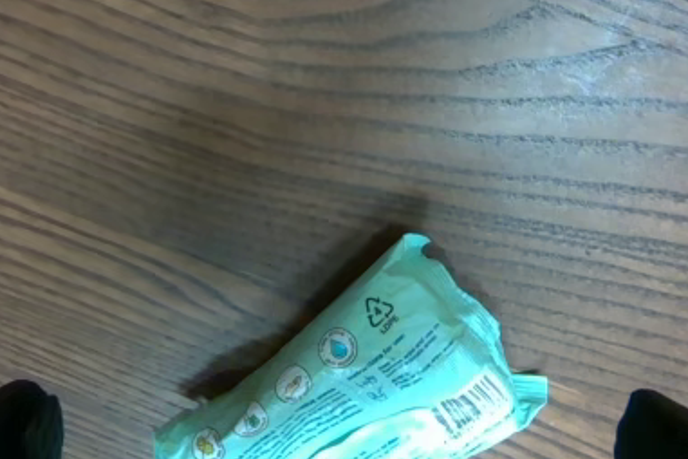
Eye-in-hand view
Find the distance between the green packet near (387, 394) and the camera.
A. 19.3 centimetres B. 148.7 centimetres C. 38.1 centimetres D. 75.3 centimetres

A. 19.3 centimetres

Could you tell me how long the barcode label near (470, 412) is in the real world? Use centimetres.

2.4 centimetres

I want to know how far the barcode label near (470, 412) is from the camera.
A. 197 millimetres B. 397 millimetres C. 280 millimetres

A. 197 millimetres

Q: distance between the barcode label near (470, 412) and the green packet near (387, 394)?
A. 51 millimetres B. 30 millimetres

B. 30 millimetres

